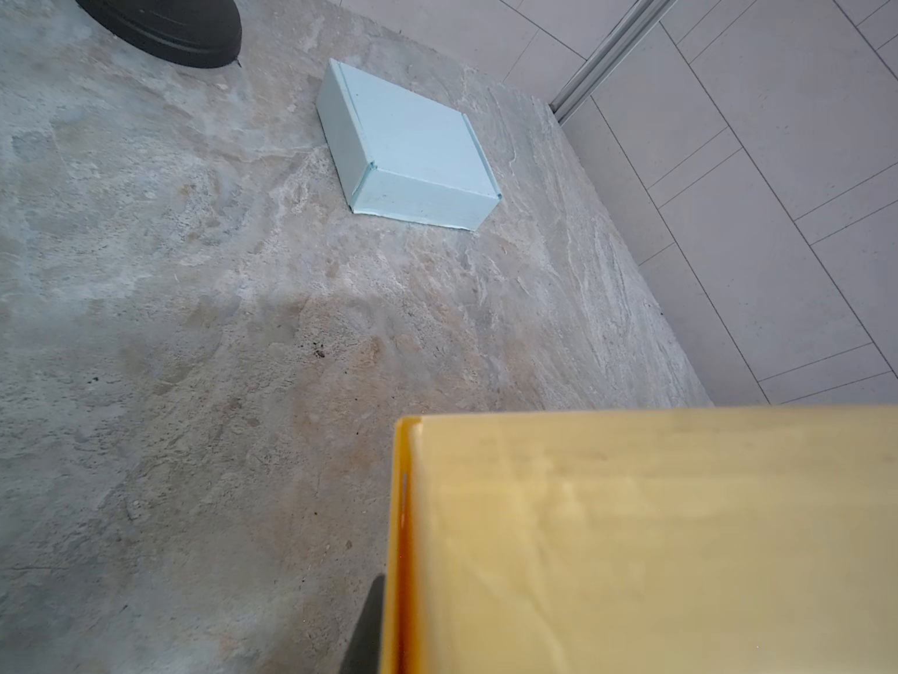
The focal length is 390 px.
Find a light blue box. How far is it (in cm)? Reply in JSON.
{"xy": [406, 149], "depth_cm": 32.1}
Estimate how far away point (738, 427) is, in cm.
6.2
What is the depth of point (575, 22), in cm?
61.3
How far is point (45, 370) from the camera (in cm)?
17.4
